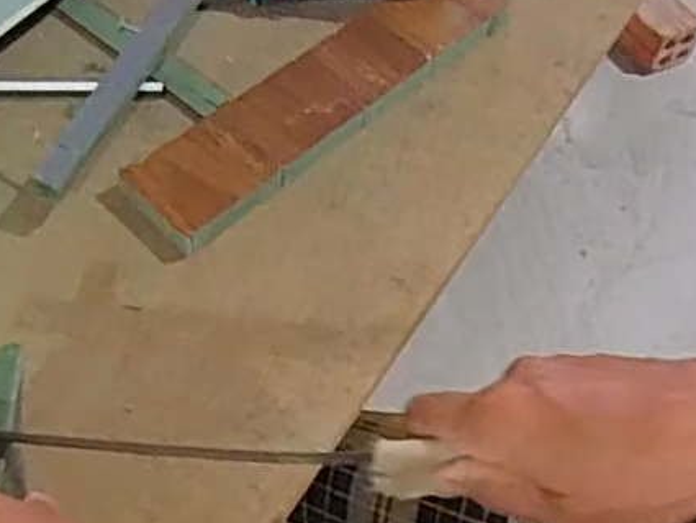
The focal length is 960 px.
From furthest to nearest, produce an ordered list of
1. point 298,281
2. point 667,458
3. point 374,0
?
point 374,0 > point 298,281 > point 667,458

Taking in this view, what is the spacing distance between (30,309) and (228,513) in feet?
0.480

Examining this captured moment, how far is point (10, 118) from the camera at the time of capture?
54.8 cm

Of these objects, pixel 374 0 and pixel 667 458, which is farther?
pixel 374 0

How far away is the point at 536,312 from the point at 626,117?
335mm

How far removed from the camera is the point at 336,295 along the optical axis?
0.505 m

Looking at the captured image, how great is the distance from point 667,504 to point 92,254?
1.017ft

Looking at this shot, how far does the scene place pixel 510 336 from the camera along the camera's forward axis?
110.5 cm

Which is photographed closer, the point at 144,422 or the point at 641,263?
the point at 144,422

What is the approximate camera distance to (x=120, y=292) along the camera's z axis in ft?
1.634

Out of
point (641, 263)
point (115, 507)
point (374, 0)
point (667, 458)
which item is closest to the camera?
point (667, 458)

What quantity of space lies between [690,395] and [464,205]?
22.0 cm

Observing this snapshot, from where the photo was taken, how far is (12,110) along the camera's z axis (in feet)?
1.806

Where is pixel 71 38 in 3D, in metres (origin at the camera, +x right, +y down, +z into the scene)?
(-0.172, -0.138, 0.586)

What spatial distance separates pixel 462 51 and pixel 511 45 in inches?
1.32

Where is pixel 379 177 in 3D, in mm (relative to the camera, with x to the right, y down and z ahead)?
(18, -48, 545)

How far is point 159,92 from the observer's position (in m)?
0.566

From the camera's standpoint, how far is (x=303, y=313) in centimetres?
50.0

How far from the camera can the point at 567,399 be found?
1.147 feet

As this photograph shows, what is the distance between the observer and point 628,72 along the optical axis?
52.20 inches

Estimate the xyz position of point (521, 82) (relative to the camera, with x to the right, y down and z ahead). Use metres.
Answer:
(0.108, -0.112, 0.593)

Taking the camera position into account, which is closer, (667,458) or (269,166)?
(667,458)

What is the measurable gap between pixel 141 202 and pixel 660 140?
0.926 metres
